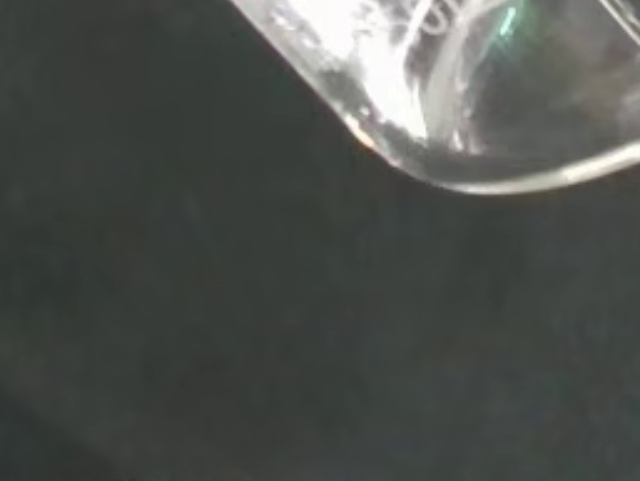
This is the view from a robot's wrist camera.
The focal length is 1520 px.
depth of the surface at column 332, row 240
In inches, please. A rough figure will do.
12
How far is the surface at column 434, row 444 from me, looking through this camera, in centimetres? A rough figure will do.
30
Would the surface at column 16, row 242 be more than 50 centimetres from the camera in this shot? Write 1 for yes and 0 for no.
0
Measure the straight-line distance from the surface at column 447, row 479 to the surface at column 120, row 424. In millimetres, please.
72
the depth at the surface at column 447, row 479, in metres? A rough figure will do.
0.30
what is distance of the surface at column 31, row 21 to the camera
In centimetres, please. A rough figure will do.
26
